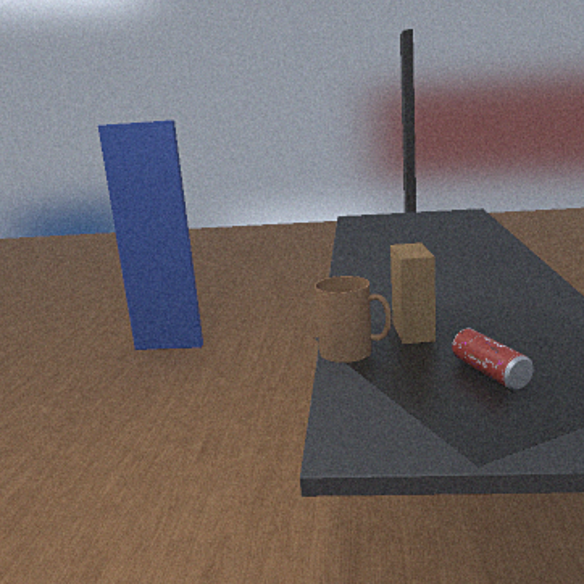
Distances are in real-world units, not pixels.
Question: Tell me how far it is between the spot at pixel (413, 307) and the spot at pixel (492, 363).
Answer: 0.199 meters

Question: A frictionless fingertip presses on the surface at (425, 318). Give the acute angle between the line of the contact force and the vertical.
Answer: 90 deg

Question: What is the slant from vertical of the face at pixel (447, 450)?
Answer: 89 deg

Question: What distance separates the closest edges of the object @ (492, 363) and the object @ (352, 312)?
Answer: 0.107 meters

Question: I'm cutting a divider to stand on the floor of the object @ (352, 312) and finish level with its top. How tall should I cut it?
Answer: 0.119 meters

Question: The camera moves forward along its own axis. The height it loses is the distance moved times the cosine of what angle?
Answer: 72 deg

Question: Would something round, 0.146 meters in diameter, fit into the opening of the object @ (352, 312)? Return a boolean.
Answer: False

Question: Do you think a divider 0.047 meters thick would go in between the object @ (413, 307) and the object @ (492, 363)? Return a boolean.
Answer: True

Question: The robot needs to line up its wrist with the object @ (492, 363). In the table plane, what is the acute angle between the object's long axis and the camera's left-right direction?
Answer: 69 deg

